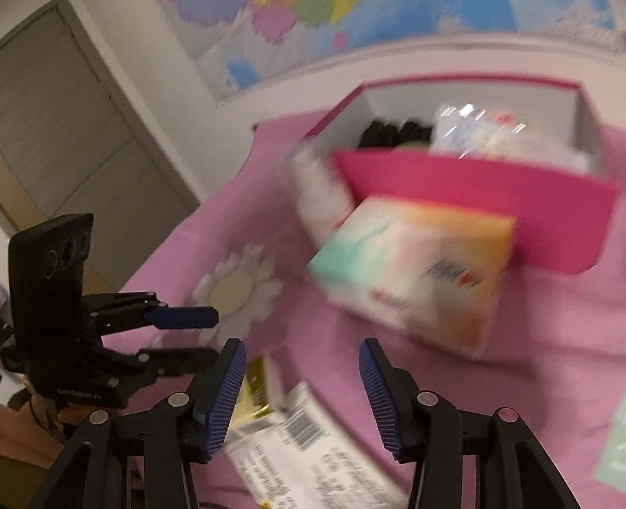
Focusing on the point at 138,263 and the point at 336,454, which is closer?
the point at 336,454

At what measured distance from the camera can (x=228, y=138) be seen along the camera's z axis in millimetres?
837

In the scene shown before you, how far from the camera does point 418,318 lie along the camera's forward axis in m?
0.153

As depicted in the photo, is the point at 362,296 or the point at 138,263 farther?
the point at 138,263

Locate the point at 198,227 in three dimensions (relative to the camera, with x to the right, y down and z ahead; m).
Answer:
(-0.199, -0.049, 0.466)

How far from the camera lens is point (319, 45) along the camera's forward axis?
37.8 cm

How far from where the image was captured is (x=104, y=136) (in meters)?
1.013

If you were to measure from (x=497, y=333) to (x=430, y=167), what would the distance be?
11.8 cm

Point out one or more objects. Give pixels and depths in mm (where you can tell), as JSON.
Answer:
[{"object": "door", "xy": [57, 141]}, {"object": "pastel tissue pack", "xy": [417, 270], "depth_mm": 155}, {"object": "flat yellow-and-white packet", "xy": [315, 459], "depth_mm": 144}, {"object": "pink box", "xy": [476, 192], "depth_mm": 160}, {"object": "white pack", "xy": [320, 197], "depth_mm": 216}]

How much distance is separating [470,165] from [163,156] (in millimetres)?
1469

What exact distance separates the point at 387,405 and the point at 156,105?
4.548 ft

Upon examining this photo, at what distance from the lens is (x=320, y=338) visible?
21.5 centimetres

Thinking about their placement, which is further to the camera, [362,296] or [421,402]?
[362,296]

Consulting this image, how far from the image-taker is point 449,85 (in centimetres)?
25.1

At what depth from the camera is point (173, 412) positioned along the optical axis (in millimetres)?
65

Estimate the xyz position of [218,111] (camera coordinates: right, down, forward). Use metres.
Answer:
(-0.279, -0.435, 0.747)

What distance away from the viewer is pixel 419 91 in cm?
28.2

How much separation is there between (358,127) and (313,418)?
0.320m
